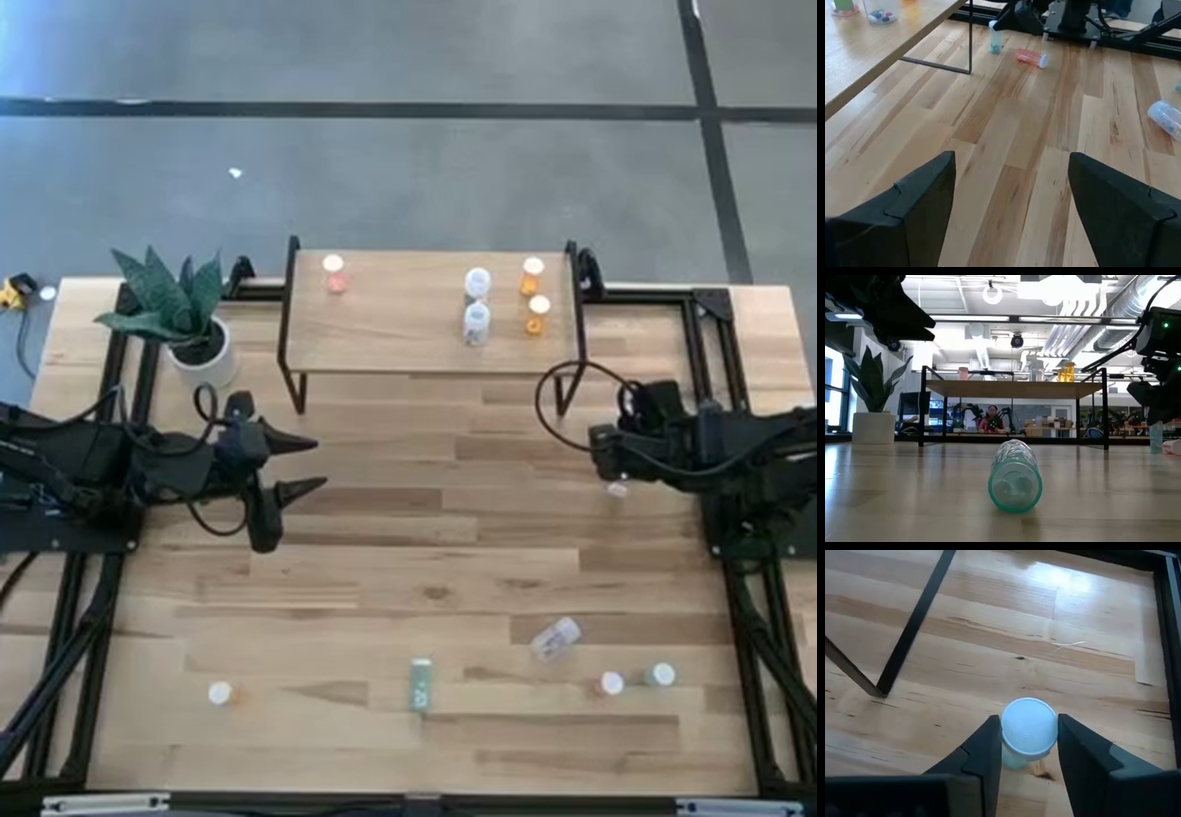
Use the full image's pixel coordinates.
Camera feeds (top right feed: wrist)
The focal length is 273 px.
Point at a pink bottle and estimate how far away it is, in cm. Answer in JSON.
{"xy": [1032, 57], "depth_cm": 53.4}
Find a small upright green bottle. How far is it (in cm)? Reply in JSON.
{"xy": [995, 40], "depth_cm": 54.8}
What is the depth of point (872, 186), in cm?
31.4
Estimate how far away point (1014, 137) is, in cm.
38.4
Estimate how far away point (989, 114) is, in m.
0.418
